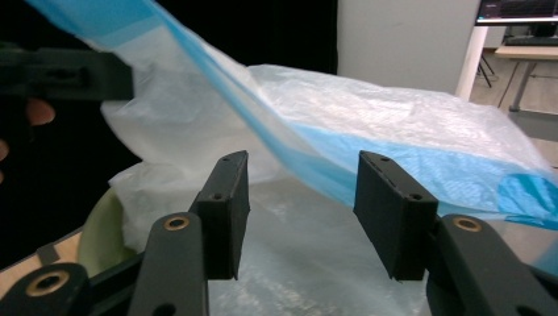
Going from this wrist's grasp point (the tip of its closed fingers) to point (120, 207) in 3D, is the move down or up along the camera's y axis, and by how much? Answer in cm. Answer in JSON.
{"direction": "down", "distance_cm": 2.7}

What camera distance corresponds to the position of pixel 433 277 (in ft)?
0.230

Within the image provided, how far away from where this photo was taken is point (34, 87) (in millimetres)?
125

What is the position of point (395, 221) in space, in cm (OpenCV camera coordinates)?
(3.1, 1.7, 7.5)

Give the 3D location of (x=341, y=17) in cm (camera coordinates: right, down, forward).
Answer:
(38.3, -84.7, 172.6)

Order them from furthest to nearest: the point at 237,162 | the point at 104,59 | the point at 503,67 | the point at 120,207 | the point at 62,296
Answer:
the point at 503,67 → the point at 120,207 → the point at 104,59 → the point at 237,162 → the point at 62,296

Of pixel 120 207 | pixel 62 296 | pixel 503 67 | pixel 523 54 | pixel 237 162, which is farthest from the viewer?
pixel 503 67

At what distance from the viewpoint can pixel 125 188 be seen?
189mm

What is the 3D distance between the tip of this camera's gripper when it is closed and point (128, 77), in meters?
0.100

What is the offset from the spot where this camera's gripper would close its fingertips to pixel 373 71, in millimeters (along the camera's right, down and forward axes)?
(577, -536, 1652)

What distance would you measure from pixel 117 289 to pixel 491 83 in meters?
4.244

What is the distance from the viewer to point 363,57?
1756mm

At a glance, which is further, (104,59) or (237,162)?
(104,59)

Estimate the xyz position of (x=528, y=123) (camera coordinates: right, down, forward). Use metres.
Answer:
(1.326, -0.182, 1.506)

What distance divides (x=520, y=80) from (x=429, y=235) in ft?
6.152

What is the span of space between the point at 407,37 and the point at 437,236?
179.7 cm

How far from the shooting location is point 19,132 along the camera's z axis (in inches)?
6.19

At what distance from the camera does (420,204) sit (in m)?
0.070

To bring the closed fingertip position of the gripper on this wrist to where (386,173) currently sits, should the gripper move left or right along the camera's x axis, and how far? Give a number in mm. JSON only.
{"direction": "right", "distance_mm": 24}

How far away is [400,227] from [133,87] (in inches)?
5.45

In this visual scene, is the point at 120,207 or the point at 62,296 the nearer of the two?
the point at 62,296

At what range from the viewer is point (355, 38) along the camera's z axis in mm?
1737

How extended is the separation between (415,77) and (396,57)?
0.513 feet

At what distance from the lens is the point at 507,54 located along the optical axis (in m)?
1.183

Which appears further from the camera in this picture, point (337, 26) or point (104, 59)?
point (337, 26)

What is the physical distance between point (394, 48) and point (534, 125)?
0.838 metres

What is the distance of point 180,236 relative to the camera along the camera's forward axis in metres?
0.064
